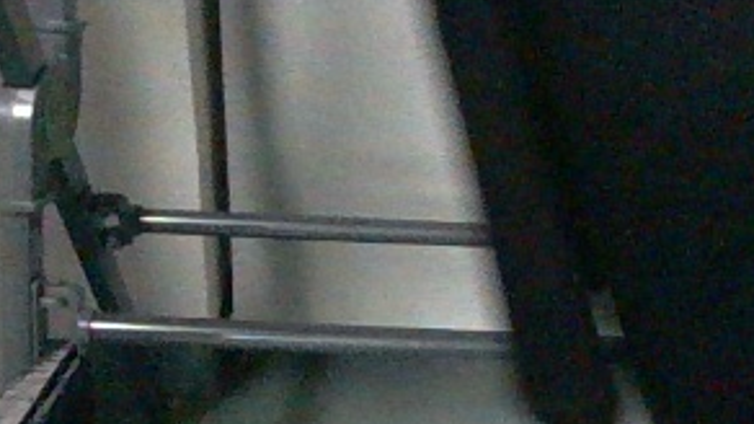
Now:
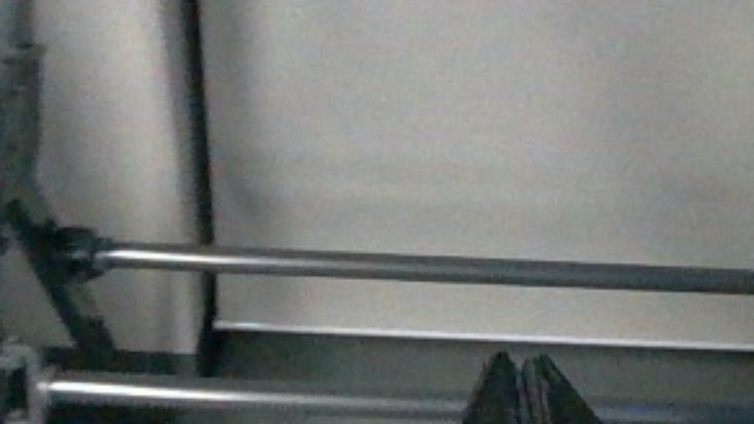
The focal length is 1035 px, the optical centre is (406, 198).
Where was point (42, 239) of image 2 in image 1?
[80, 202]
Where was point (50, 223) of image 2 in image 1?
[88, 188]
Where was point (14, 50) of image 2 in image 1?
[61, 21]
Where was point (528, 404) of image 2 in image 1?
on the gripper
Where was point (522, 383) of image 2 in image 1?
on the gripper
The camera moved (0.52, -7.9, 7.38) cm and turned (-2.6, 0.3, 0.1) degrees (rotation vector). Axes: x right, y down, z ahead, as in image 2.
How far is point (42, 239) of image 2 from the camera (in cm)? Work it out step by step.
Match in image 1: (80, 202)
Lens distortion: small
Without the rotation = (80, 202) rotated by (2.6, -0.3, -0.1) degrees = (74, 156)
Parallax in y = 156 − 239 = -83 px
Pixels from centre = 156 − 198 = -42 px
Depth = (focal length × move down − pixels from centre × move ahead) / parallax = (1035 × (-7.9) − (-42) × 7.38) / (-83) = (-8176.5 − (-309.96)) / (-83) = -7866.54 / (-83) = 94.8 cm
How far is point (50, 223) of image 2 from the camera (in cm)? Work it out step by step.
Match in image 1: (88, 188)
Lens distortion: small
Without the rotation = (88, 188) rotated by (2.6, -0.3, -0.1) degrees = (82, 141)
Parallax in y = 141 − 223 = -82 px
Pixels from centre = 141 − 198 = -57 px
Depth = (focal length × move down − pixels from centre × move ahead) / parallax = (1035 × (-7.9) − (-57) × 7.38) / (-82) = (-8176.5 − (-420.66)) / (-82) = -7755.84 / (-82) = 94.6 cm
